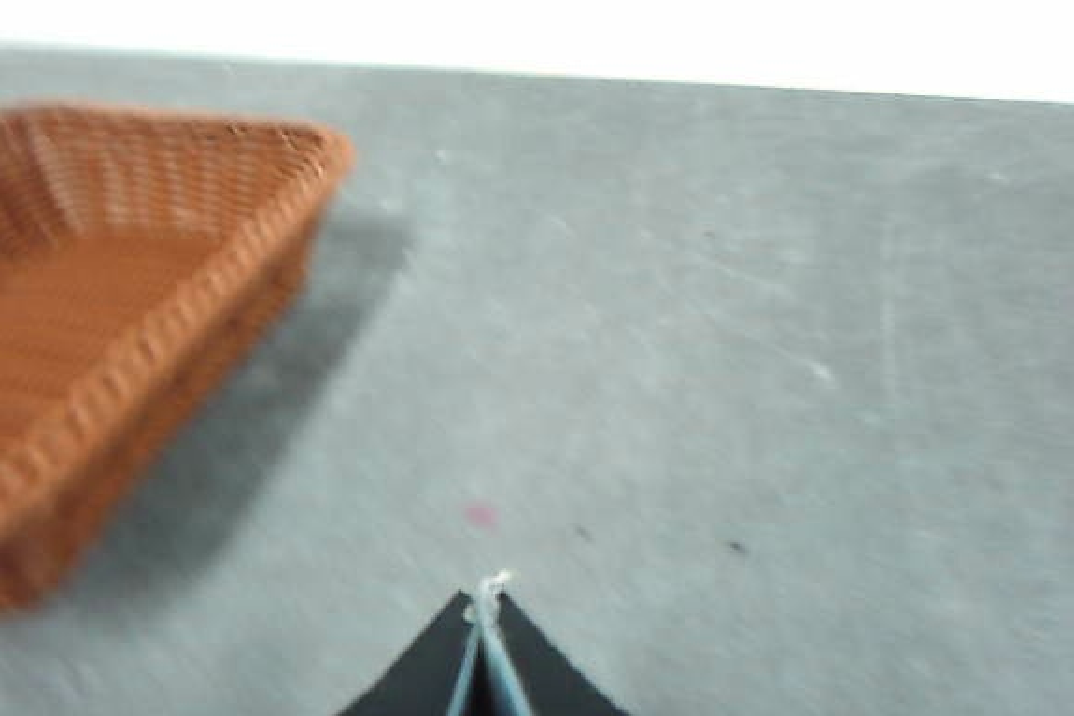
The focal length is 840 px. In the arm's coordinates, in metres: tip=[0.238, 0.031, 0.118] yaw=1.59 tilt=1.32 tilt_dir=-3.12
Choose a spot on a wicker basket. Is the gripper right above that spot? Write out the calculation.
Wicker basket: at (88, 260)
Spot straight below the gripper: below the image
Offset right in the image ≈ -0.197 m
Offset up in the image ≈ 0.301 m
Image right, in the arm's axes = (cos(yaw), sin(yaw)) = (cos(1.59), sin(1.59)) = (-0.019, 1.000)
Image up, in the arm's axes = (-sin(yaw), cos(yaw)) = (-1.000, -0.019)
Move = offset right * image right + offset up * image up = -0.197 * (-0.019, 1.000) + 0.301 * (-1.000, -0.019) = (-0.297, -0.203) m
Target = tip + move = (0.238, 0.031) + (-0.297, -0.203) = (-0.059, -0.172) m
Length of the move = sqrt((-0.297)^2 + (-0.203)^2) = 0.360 m
Lined up (within 0.02 m)? 0.360 >= 0.02, so no
